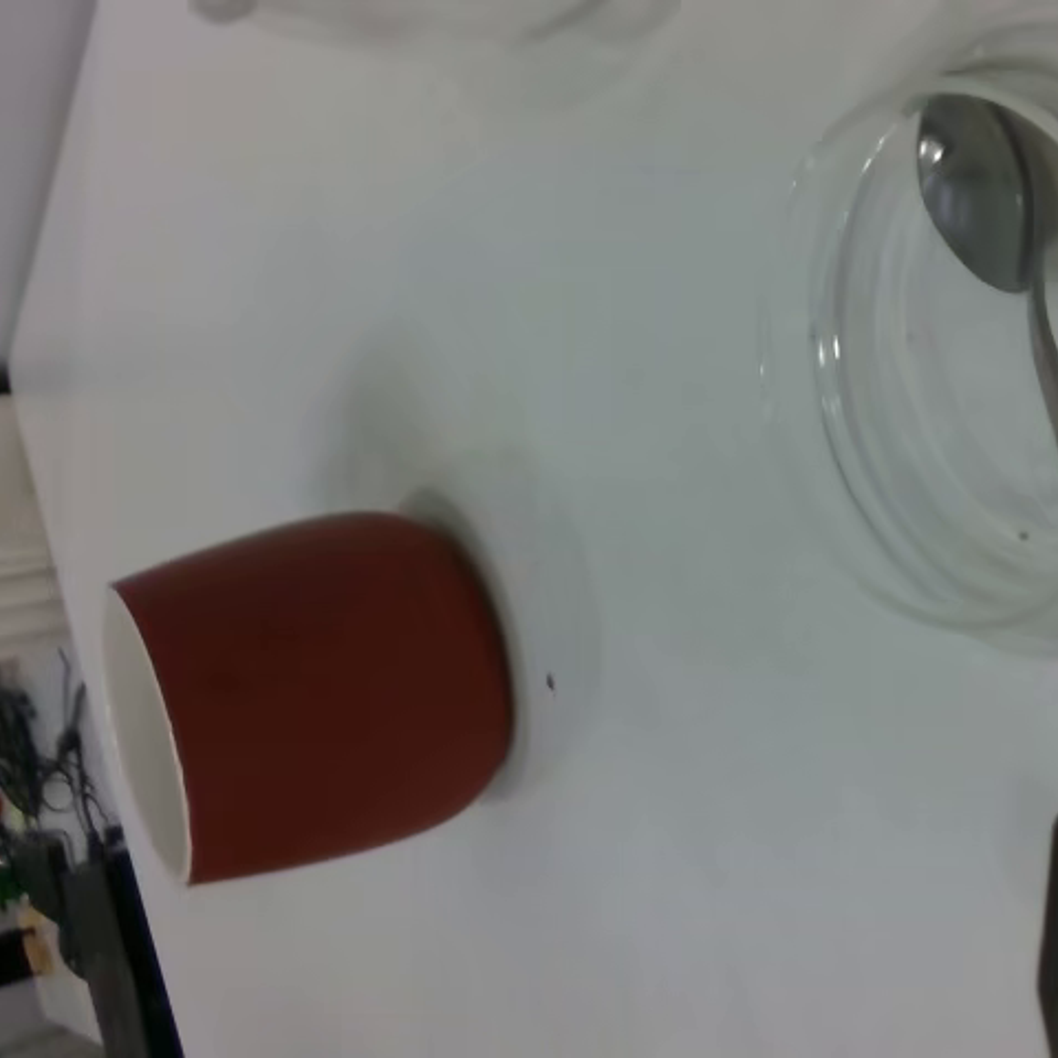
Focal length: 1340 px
The Euclidean distance from the spoon at [981, 175] to the red cup at [311, 671] measures 210 millimeters.
A grasp on the red cup requires a jaw opening of about 114 millimeters.
The camera sees the red cup at a depth of 332 millimeters.
